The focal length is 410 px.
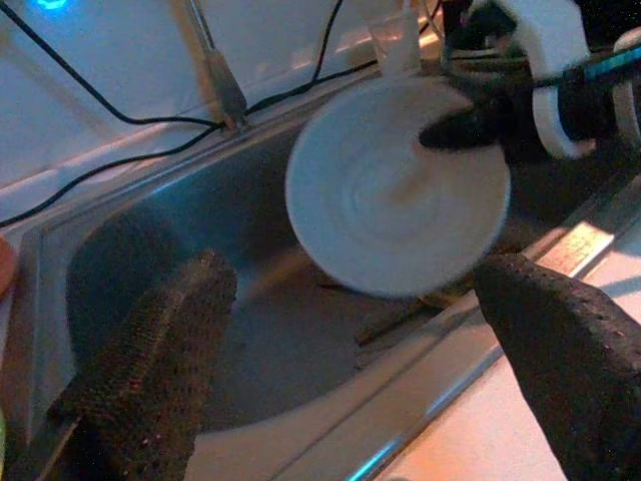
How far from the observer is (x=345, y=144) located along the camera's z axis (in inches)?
11.11

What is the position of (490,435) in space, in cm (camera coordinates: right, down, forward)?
(6.0, 6.8, 14.5)

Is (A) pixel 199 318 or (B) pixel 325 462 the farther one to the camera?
(B) pixel 325 462

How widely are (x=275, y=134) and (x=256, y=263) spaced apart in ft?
0.516

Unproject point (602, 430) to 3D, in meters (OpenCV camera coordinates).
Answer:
(0.041, 0.027, 0.060)

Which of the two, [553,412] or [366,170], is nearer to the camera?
[553,412]

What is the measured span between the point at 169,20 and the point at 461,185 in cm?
39.0

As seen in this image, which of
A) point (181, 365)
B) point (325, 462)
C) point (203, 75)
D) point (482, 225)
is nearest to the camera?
point (181, 365)

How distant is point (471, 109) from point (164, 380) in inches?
8.86

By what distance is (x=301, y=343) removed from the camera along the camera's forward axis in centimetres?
42.1

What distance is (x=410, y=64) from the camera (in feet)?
1.743

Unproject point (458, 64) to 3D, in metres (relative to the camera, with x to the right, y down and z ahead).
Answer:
(0.163, -0.221, 0.490)

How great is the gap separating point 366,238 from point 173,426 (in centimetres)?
22.4

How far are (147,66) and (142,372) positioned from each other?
49.1 centimetres

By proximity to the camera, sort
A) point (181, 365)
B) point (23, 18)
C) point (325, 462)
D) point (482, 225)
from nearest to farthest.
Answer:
point (181, 365) → point (325, 462) → point (482, 225) → point (23, 18)

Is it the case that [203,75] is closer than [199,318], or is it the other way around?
[199,318]

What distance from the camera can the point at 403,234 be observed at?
27.6 cm

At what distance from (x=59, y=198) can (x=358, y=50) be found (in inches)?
17.56

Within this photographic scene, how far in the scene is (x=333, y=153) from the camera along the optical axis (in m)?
0.283

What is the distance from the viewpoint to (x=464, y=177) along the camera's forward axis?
26.0cm

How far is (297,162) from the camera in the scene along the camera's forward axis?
27.5 centimetres

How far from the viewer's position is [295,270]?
1.664 feet

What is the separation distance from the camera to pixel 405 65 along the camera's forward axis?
528mm
